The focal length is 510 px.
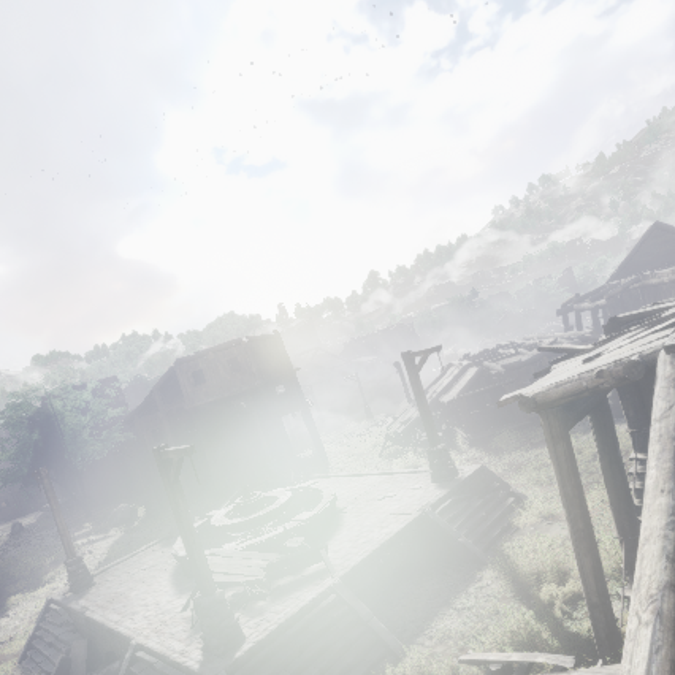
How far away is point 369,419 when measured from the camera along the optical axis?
51153 millimetres

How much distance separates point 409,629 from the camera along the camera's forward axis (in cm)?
1220

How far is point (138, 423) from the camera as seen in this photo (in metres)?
34.9

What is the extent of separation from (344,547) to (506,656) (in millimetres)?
6913

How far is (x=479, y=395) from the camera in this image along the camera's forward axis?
3072cm

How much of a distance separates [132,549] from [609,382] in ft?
86.5

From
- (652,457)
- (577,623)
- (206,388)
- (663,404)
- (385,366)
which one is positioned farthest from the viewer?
(385,366)

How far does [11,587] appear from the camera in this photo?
2477 cm

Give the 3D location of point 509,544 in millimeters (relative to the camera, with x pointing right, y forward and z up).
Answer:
(5012, 14952, -6197)

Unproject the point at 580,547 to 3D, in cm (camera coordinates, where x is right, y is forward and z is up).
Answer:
(441, 939, -391)

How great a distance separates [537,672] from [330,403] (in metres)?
48.2

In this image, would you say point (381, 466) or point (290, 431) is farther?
point (290, 431)

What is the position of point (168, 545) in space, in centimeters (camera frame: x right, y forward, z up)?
(-707, 1990, -878)

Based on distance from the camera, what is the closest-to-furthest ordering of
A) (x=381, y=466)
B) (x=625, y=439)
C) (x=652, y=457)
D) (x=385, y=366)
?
(x=652, y=457) → (x=625, y=439) → (x=381, y=466) → (x=385, y=366)

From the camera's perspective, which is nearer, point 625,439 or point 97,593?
point 97,593

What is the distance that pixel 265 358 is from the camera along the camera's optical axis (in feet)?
112

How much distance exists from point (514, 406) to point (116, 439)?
98.0 feet

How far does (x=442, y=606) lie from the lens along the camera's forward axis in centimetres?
1288

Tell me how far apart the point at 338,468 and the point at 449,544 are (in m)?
16.7

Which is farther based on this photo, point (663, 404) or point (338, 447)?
point (338, 447)

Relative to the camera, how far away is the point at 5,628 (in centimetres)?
1986

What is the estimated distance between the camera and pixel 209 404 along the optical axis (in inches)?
1248

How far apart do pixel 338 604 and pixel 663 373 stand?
881cm
